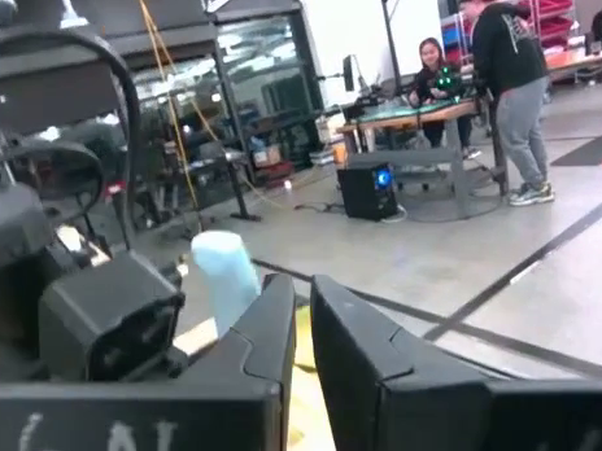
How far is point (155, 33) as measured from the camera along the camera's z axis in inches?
163.86

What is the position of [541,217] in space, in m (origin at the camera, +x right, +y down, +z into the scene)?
(1.624, -0.057, 2.980)

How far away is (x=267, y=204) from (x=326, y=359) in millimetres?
5213

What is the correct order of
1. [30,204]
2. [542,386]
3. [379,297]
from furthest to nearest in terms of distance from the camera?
[379,297] → [30,204] → [542,386]

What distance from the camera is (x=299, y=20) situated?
5.247 m

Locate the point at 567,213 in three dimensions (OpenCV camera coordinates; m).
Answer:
(1.771, -0.082, 2.942)

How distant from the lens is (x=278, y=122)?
5278 mm

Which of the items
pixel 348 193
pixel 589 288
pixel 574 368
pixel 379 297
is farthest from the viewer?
pixel 348 193

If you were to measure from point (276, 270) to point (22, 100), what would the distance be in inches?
112.97

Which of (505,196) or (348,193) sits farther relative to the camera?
(348,193)

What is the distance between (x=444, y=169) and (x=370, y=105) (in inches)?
35.48

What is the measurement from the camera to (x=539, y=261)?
2.466m

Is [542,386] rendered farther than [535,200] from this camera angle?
No

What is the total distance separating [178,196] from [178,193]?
1.29 inches

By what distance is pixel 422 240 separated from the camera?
10.288 ft

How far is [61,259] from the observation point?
21.1 cm

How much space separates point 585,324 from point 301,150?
4.059m

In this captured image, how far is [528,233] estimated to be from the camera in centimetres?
280.2

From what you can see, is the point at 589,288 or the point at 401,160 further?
the point at 401,160

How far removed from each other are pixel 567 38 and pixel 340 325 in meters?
6.535

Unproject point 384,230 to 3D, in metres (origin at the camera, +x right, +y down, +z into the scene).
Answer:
(0.676, 0.037, 3.520)

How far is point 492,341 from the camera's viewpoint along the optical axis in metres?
1.910

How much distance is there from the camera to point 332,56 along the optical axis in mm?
5068
